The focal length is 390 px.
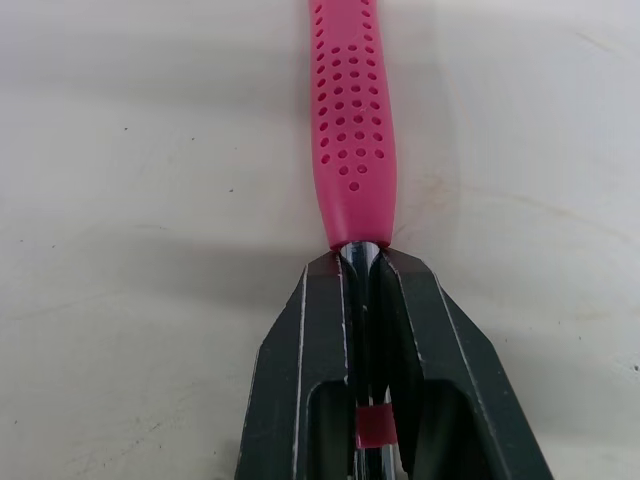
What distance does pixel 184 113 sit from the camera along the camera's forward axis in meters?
0.119

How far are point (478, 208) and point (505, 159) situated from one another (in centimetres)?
1.9

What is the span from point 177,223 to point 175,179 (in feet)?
0.045

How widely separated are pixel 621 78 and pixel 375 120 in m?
0.089

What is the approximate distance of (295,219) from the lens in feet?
0.347

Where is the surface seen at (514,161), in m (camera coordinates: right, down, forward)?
(0.056, -0.023, 0.112)

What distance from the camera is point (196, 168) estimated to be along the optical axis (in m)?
0.112

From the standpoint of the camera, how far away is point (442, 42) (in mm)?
127

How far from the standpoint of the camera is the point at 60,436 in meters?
0.089

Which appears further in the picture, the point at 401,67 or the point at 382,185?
the point at 401,67

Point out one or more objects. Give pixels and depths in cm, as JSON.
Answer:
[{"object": "hammer", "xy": [353, 120], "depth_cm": 10.0}]

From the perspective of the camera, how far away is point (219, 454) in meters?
0.088

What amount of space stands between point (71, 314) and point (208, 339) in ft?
0.118

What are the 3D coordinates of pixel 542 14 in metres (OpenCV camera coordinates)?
(0.077, -0.078, 0.133)

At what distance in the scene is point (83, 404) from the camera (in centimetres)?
9.1

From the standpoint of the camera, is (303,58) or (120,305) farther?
(303,58)

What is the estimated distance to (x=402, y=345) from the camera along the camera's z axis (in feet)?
0.209
